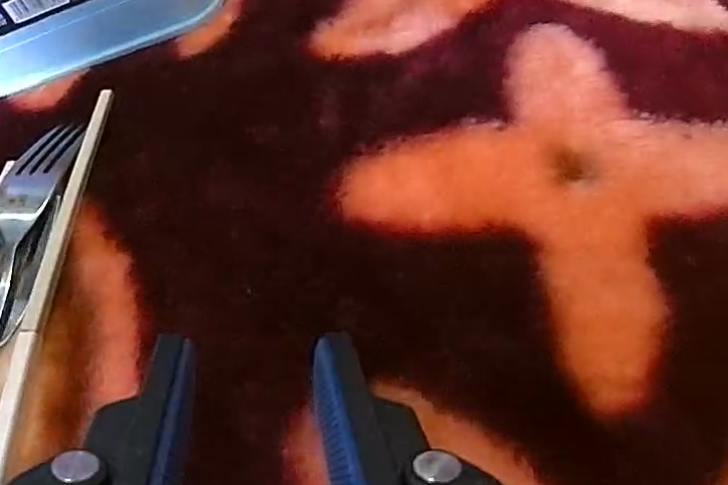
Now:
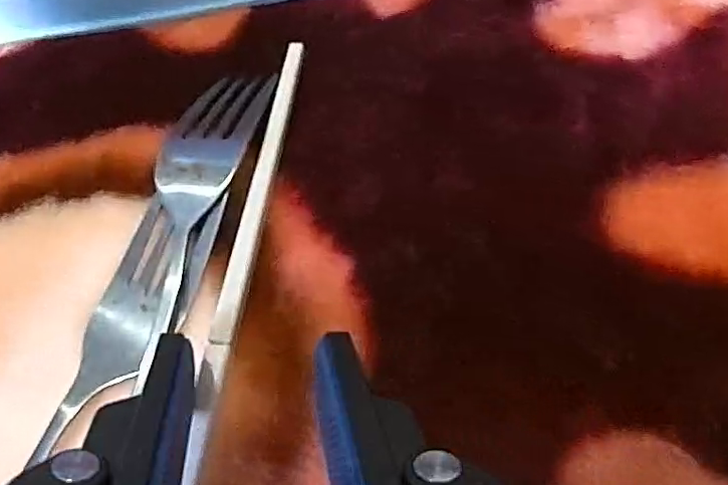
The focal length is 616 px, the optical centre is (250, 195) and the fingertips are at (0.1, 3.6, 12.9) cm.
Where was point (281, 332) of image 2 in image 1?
[74, 321]
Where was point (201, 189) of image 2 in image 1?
[24, 215]
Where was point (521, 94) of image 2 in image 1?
[282, 102]
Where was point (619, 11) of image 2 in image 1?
[397, 13]
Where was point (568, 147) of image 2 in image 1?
[319, 140]
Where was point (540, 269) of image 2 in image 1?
[280, 247]
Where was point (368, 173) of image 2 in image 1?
[153, 188]
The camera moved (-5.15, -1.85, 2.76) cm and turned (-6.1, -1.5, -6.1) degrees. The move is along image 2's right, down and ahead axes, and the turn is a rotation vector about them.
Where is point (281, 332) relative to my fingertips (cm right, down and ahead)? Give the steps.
Match in image 1: (74, 321)
Lens distortion: small
Without the rotation = (74, 321) rotated by (6.1, 1.5, 6.1) degrees = (85, 235)
Parallax in x = 85 − 281 = -196 px
Pixels from centre = 85 − 250 = -165 px
Depth = (focal length × move right − pixels from centre × move ahead) / parallax = (616 × (-5.15) − (-165) × 2.76) / (-196) = (-3172.4 − (-455.4)) / (-196) = -2717 / (-196) = 13.9 cm
Right of the camera = (x − centre x) × depth / focal length = (281 − 250) × 13.9 / 616 = 0.7 cm
Down from the camera = (y − centre y) × depth / focal length = (332 − 195) × 13.9 / 616 = 3.1 cm
From the fingertips = (right, down, depth) − fingertips = (0.7, 3.1, 13.9) − (0.1, 3.6, 12.9) = (0.6, -0.5, 1.0) cm
Between the fingers? maybe
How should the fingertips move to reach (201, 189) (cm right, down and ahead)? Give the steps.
Match in image 1: (24, 215)
Lens distortion: too large to triangulate
Depth by eye ≈ 15.1 cm
Right of the camera = (x − centre x) × depth / focal length = (201 − 250) × 15.1 / 616 = -1.2 cm
Down from the camera = (y − centre y) × depth / focal length = (189 − 195) × 15.1 / 616 = -0.1 cm
From the fingertips = (right, down, depth) − fingertips = (-1.2, -0.1, 15.1) − (0.1, 3.6, 12.9) = (-1.3, -3.7, 2.2) cm
Between the fingers? no
